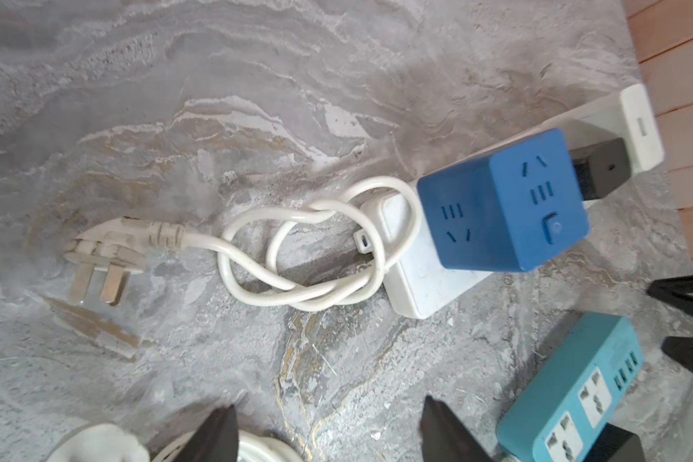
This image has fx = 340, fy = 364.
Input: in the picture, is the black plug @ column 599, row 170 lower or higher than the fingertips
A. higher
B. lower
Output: A
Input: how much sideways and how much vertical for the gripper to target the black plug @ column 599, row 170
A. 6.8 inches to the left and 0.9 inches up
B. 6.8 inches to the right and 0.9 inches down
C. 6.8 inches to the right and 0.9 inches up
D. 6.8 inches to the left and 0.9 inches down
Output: C
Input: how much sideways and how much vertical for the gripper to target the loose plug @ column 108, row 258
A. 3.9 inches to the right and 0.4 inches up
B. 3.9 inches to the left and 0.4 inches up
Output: B
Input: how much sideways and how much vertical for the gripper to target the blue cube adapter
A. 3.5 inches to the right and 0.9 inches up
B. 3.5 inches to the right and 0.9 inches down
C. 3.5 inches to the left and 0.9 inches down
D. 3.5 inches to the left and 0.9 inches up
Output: A
